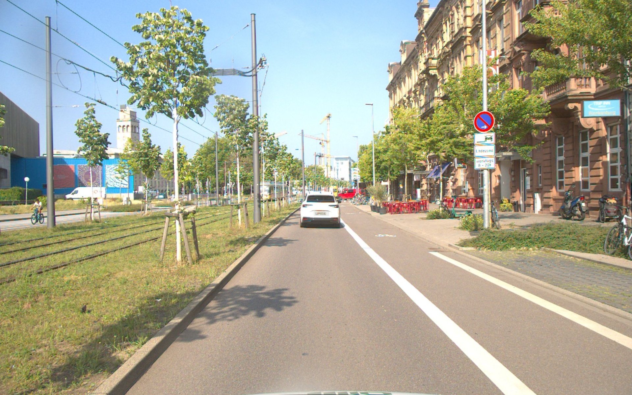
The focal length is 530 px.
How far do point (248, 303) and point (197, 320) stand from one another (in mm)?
1095

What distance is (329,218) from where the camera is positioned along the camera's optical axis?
23.0 meters

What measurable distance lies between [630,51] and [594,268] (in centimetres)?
449

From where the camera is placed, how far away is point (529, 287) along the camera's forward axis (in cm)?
896

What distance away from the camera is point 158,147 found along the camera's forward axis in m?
41.2

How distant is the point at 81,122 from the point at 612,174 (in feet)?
88.9

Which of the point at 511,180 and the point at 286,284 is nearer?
the point at 286,284

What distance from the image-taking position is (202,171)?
60.0m

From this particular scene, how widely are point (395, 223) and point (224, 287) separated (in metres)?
18.4

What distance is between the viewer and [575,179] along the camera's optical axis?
24.2 meters

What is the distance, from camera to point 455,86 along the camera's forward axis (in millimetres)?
21662

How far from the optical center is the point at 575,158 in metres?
24.2

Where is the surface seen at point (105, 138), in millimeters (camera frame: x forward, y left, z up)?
(30800, 12471, 3077)

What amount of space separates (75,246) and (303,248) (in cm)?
760

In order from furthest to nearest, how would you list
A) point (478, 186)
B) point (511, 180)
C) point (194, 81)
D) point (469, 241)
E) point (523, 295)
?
1. point (478, 186)
2. point (511, 180)
3. point (469, 241)
4. point (194, 81)
5. point (523, 295)

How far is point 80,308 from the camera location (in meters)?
7.13

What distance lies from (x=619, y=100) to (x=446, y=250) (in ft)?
34.5

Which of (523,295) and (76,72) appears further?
(76,72)

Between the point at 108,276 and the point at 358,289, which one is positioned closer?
the point at 358,289

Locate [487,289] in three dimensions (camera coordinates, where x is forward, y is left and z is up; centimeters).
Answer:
(863, -270, -148)

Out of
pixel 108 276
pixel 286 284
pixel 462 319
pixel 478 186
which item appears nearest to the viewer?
pixel 462 319

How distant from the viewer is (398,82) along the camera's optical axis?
72.1 meters

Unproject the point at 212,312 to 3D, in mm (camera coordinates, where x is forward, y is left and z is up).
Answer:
(6736, 1376, -1430)
